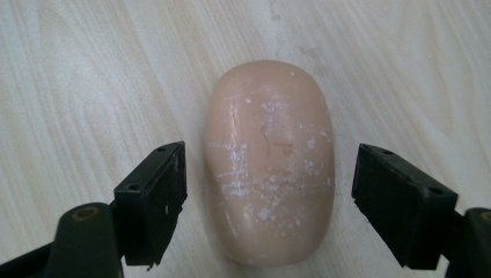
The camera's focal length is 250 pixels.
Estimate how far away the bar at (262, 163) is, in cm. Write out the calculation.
Actual size ≈ 5.4 cm
Edge pixels: (205, 163), (334, 163)
Apparent size = 334 - 205 = 129 px
Distance from the camera = focal length * actual size / apparent size = 250 * 5.4 / 129 = 10.5 cm
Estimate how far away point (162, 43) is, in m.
0.128
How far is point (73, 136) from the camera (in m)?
0.122
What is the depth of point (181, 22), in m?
0.129
